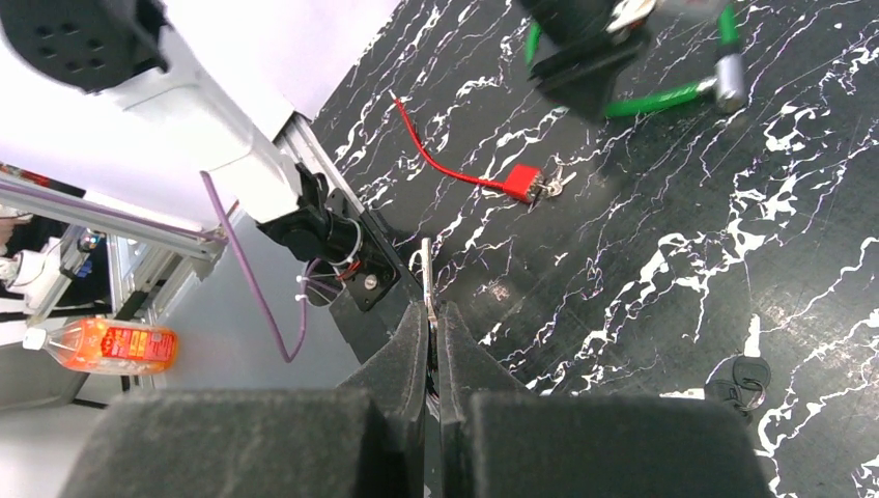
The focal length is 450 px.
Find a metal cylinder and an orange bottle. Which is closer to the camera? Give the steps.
Metal cylinder: pixel (731, 93), depth: about 37.0 cm
Orange bottle: pixel (98, 347), depth: about 69.8 cm
Compare the depths: 37.0 < 69.8
Closer to the camera: metal cylinder
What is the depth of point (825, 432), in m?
0.291
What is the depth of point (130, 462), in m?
0.031
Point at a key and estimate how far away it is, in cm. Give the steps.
Pixel: (752, 374)
Edge pixels: (752, 357), (752, 390)
Size in pixels = 390 - 357 = 33 px
True size: about 2.3 cm
Distance = focal length * true size / size in pixels = 450 * 2.3 / 33 = 31.4 cm
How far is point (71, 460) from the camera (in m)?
1.995
